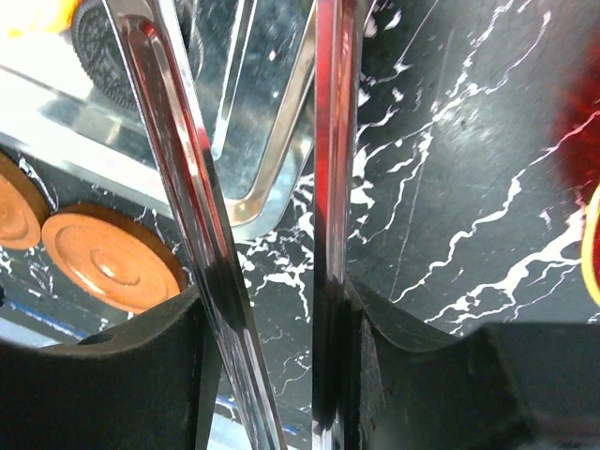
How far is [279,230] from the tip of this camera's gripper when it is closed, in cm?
6.4

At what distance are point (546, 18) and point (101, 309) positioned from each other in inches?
15.07

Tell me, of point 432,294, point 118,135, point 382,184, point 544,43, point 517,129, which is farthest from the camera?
point 432,294

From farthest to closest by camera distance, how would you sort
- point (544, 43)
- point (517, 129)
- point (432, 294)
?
point (432, 294) > point (517, 129) > point (544, 43)

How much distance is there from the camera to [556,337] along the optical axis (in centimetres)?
3.3

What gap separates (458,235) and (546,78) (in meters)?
0.079

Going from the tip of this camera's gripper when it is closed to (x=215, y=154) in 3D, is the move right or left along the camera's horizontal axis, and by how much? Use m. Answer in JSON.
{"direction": "left", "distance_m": 0.035}

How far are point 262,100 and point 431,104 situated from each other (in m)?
0.070

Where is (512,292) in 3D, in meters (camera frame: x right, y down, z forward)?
(0.114, 0.035, 0.198)

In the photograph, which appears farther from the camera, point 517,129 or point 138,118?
point 138,118

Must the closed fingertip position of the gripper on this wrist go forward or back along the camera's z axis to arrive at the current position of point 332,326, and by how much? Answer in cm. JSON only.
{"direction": "back", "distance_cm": 5.0}

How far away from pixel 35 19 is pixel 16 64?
0.173ft

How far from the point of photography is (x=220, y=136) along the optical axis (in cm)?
17.7

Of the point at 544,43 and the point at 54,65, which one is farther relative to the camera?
the point at 54,65

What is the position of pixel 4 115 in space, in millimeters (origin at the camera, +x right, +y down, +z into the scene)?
(-163, -62, 200)

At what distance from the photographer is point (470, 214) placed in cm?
17.2

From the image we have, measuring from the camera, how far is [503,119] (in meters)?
0.139

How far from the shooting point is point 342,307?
10.2 cm

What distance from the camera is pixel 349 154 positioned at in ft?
0.291

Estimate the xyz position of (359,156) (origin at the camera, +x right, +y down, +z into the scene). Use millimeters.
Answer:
(26, -33, 166)

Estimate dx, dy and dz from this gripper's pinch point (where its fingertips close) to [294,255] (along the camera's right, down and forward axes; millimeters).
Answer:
(5, -1, 73)

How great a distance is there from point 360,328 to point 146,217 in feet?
0.629

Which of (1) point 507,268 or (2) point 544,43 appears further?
(1) point 507,268

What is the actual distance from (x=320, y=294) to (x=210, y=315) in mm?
30

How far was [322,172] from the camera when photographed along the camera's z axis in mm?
86

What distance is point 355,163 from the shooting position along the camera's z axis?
169 mm

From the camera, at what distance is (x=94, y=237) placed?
25.1 centimetres
